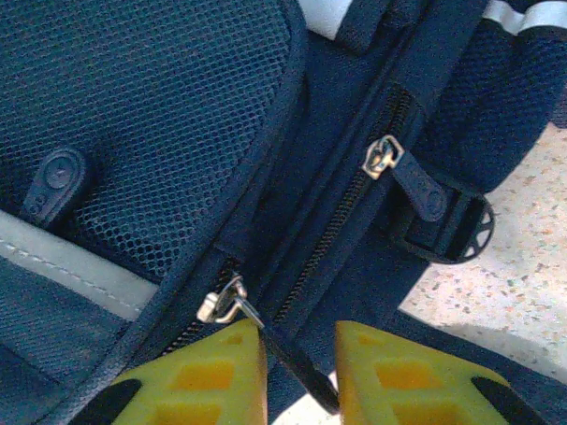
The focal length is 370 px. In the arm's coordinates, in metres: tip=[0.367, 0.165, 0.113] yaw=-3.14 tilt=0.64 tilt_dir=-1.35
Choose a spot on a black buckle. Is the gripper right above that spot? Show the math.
Black buckle: pixel (452, 240)
Spot straight below the gripper: (304, 340)
Error right in the image ≈ 0.049 m
Error up in the image ≈ 0.028 m
Image right, in the arm's axes = (cos(yaw), sin(yaw)) = (cos(-3.14), sin(-3.14)) = (-1.000, -0.002)
Image up, in the arm's axes = (-sin(yaw), cos(yaw)) = (0.002, -1.000)
Move = error right × image right + error up × image up = 0.049 × (-1.000, -0.002) + 0.028 × (0.002, -1.000) = (-0.049, -0.028) m
Target = tip + move = (0.367, 0.165) + (-0.049, -0.028) = (0.318, 0.137) m
Distance to move = √((-0.049)² + (-0.028)²) = 0.056 m
Lined up (within 0.02 m)? 0.056 ≥ 0.02, so no
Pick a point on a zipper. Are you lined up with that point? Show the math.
Zipper: pixel (392, 121)
Spot straight below the gripper: (304, 340)
Error right in the image ≈ 0.027 m
Error up in the image ≈ 0.066 m
Image right, in the arm's axes = (cos(yaw), sin(yaw)) = (cos(-3.14), sin(-3.14)) = (-1.000, -0.002)
Image up, in the arm's axes = (-sin(yaw), cos(yaw)) = (0.002, -1.000)
Move = error right × image right + error up × image up = 0.027 × (-1.000, -0.002) + 0.066 × (0.002, -1.000) = (-0.027, -0.066) m
Target = tip + move = (0.367, 0.165) + (-0.027, -0.066) = (0.340, 0.099) m
Distance to move = √((-0.027)² + (-0.066)²) = 0.071 m
Lined up (within 0.02 m)? 0.071 ≥ 0.02, so no
